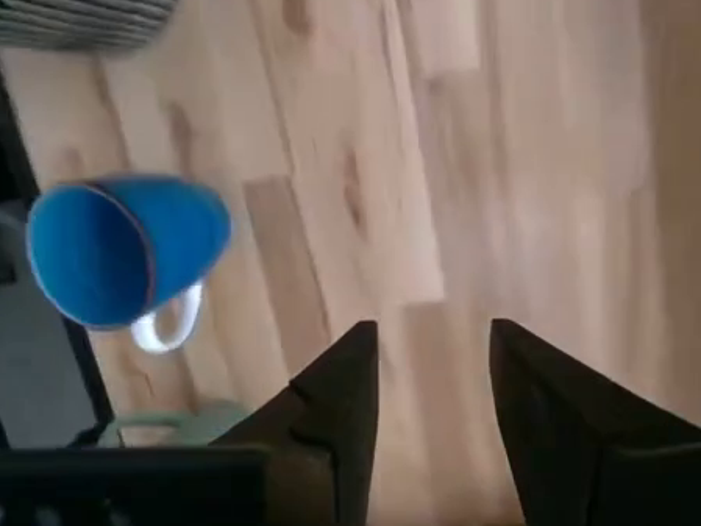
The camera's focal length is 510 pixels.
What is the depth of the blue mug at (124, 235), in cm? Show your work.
Real size ≈ 9.7 cm
Edges: (89, 326), (149, 175)
Size in the image = sqrt((149 - 89)^2 + (326 - 175)^2) = 162 px
Distance = focal length * real size / size in the image = 510 * 9.7 / 162 = 30.5 cm
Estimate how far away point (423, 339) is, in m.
0.356
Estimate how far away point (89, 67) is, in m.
0.369
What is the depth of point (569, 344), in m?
0.331
